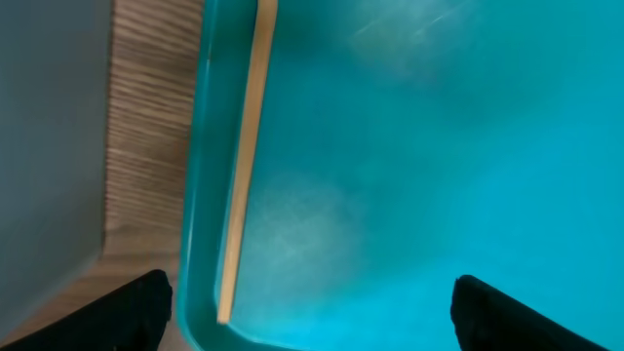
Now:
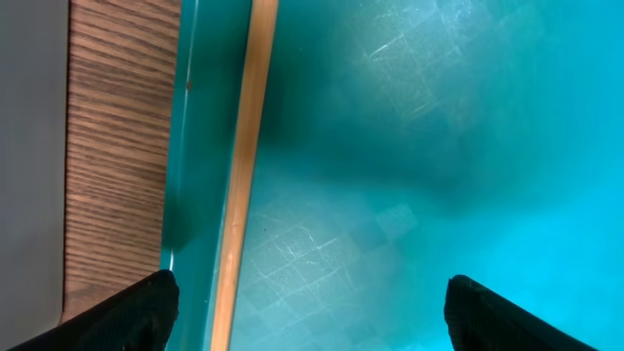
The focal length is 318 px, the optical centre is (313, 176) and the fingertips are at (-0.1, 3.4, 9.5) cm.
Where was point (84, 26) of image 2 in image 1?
[124, 10]
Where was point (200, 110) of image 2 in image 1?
[216, 78]
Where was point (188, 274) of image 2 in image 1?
[205, 209]
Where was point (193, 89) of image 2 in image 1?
[213, 61]
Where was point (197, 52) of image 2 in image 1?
[216, 35]
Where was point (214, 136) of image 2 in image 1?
[229, 98]
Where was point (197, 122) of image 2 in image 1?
[214, 88]
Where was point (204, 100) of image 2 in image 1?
[221, 71]
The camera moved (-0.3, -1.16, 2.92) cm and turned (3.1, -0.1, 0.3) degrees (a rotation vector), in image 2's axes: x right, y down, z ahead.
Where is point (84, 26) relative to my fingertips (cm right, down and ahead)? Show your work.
In image 1: (124, 10)
Lens distortion: small
Corrected for the turn = (124, 10) rotated by (-3.1, 0.1, -0.3) degrees = (129, 32)
Parallax in x = 129 - 84 = 45 px
Pixels from centre = 129 - 313 = -184 px
Depth = (focal length * move right - pixels from centre * move ahead) / parallax = (318 * (-0.3) - (-184) * 2.92) / 45 = (-95.4 - (-537.28)) / 45 = 441.88 / 45 = 9.8 cm
Right of the camera = (x - centre x) * depth / focal length = (84 - 313) * 9.8 / 318 = -7.1 cm
Down from the camera = (y - centre y) * depth / focal length = (26 - 176) * 9.8 / 318 = -4.6 cm
Offset = (right, down, depth) - fingertips = (-7.1, -4.6, 9.8) - (-0.1, 3.4, 9.5) = (-7.0, -8.0, 0.3) cm
Would the fingertips close on that exact spot? no
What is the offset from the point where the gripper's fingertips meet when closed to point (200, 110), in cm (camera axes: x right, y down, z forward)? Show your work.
In image 1: (216, 78)
Lens distortion: small
Corrected for the turn = (216, 78) rotated by (-3.1, 0.1, -0.3) degrees = (218, 97)
Parallax in x = 218 - 200 = 18 px
Pixels from centre = 218 - 313 = -95 px
Depth = (focal length * move right - pixels from centre * move ahead) / parallax = (318 * (-0.3) - (-95) * 2.92) / 18 = (-95.4 - (-277.4)) / 18 = 182 / 18 = 10.1 cm
Right of the camera = (x - centre x) * depth / focal length = (200 - 313) * 10.1 / 318 = -3.6 cm
Down from the camera = (y - centre y) * depth / focal length = (110 - 176) * 10.1 / 318 = -2.1 cm
Offset = (right, down, depth) - fingertips = (-3.6, -2.1, 10.1) - (-0.1, 3.4, 9.5) = (-3.5, -5.5, 0.6) cm
Would the fingertips close on that exact spot? no
